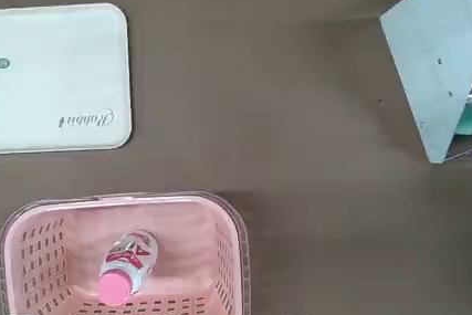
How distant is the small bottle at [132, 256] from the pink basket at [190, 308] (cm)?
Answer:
15.4 centimeters
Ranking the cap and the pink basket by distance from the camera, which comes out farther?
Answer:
the pink basket
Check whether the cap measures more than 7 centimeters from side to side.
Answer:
nope
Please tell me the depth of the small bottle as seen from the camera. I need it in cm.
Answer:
53.0 centimeters
